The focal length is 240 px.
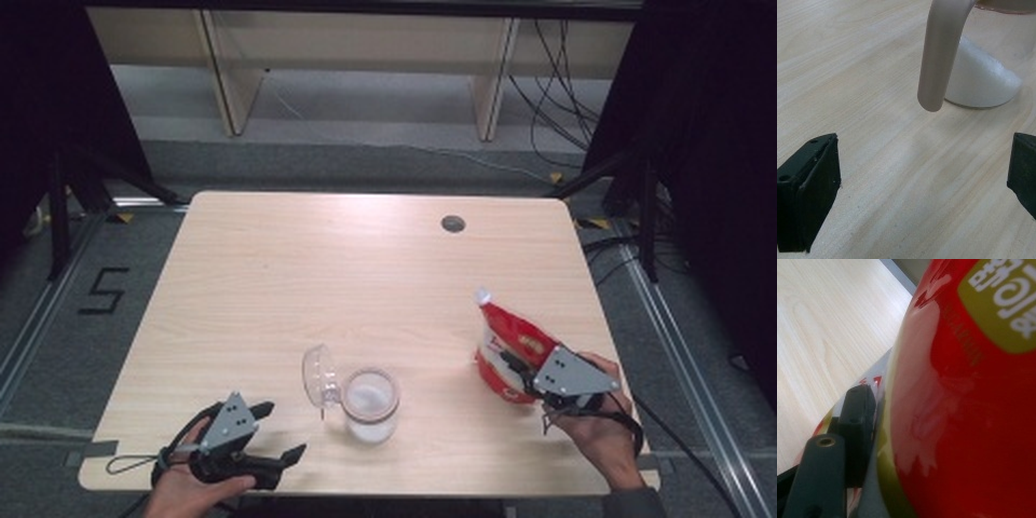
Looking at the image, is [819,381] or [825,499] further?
[819,381]

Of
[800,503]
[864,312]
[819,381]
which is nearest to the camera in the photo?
[800,503]

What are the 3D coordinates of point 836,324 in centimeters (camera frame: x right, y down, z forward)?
(-9.6, -8.8, 31.2)

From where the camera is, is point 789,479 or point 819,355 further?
point 819,355

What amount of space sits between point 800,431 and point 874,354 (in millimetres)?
166

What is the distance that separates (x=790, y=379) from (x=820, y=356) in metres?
0.053

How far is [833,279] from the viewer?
387 millimetres

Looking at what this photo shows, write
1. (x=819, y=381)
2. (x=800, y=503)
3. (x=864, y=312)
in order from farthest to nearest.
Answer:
1. (x=864, y=312)
2. (x=819, y=381)
3. (x=800, y=503)

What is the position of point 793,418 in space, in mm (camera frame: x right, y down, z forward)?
(-95, 25, 186)

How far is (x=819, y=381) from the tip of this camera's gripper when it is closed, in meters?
0.142

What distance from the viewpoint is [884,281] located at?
52.8 cm

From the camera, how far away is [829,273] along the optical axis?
39.4cm

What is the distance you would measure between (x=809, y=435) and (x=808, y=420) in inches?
0.59

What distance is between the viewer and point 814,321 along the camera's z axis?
286mm

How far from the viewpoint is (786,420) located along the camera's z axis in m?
0.181

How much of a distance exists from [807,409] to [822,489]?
0.159m

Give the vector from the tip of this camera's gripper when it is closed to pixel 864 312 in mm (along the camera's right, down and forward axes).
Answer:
(-61, -132, 267)

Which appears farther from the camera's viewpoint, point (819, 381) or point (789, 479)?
point (819, 381)

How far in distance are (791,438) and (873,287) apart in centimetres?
38.2

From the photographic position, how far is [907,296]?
0.549 m

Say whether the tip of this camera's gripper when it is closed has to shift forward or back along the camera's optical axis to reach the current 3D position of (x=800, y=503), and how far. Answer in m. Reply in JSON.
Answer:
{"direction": "back", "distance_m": 0.060}

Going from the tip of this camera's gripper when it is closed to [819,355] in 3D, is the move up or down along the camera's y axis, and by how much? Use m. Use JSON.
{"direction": "up", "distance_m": 0.043}

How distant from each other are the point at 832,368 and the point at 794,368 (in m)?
0.044

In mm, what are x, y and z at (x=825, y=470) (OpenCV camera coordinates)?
(-22, 23, 63)

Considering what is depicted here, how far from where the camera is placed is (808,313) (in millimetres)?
289

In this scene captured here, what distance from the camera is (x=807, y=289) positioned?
1.055 feet

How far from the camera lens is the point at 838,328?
30.6cm
